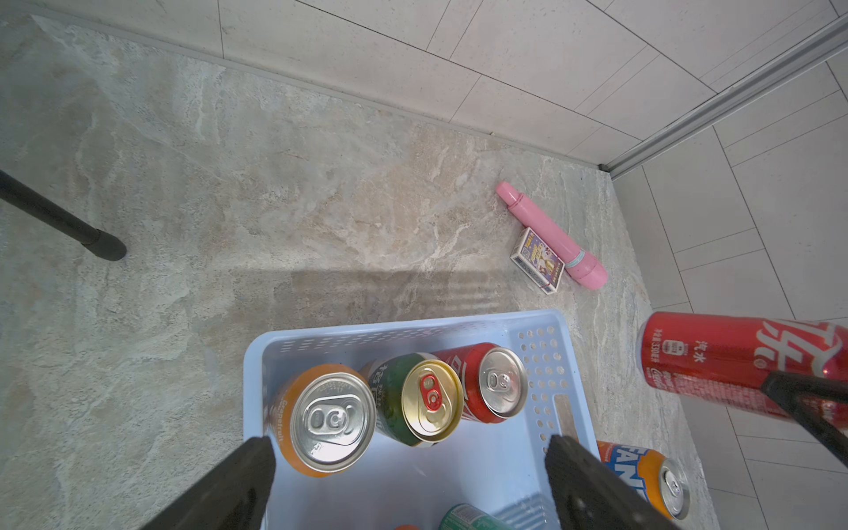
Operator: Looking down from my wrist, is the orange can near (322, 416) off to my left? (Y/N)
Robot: Y
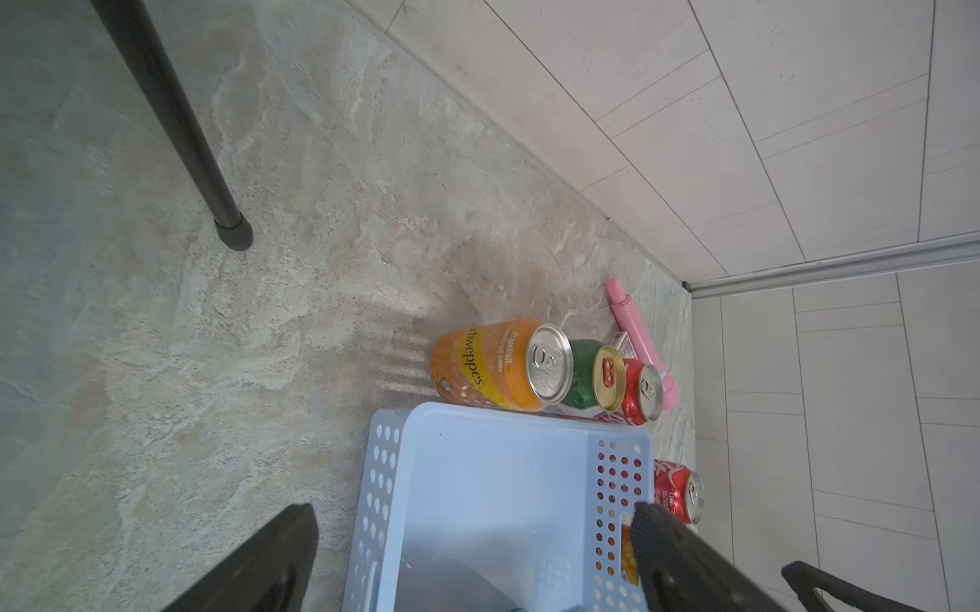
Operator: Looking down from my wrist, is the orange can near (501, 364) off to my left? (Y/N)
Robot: N
